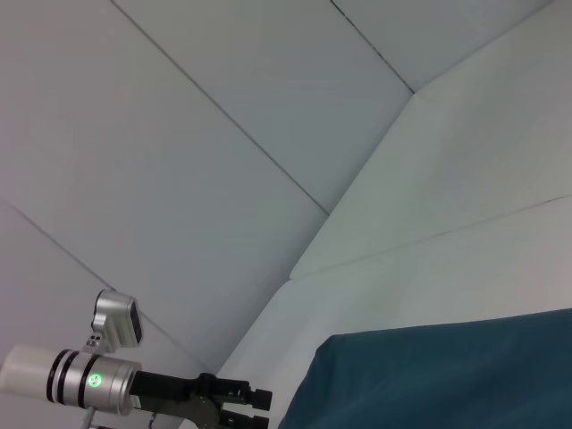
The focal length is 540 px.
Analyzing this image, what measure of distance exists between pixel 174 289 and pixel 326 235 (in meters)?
0.294

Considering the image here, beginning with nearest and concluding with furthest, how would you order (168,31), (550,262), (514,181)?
(550,262)
(514,181)
(168,31)

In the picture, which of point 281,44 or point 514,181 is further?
point 281,44

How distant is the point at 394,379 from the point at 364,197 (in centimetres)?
55.0

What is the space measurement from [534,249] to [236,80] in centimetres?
77.6

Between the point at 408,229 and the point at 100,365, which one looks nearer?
the point at 100,365

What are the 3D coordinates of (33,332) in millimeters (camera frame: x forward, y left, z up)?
(861, 406, -182)

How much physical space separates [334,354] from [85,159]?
1.980 ft

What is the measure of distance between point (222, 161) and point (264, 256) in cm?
20.5

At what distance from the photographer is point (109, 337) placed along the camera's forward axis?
1.975 feet

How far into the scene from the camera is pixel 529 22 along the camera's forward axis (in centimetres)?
101.2

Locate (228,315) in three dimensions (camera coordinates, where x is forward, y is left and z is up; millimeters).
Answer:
(1004, 117, -184)

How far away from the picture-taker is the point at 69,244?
0.914 metres

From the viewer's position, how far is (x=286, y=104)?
1.160m

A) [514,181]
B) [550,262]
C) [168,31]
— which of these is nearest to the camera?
[550,262]

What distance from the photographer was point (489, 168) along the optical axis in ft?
2.259

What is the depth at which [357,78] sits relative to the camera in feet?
4.125

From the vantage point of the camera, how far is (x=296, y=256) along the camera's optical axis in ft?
3.571

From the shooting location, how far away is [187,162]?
3.396ft

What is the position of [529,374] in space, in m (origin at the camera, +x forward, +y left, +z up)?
(0.380, -0.166, -0.109)

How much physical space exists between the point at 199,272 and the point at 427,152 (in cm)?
45.9

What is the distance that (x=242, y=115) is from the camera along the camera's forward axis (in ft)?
3.637
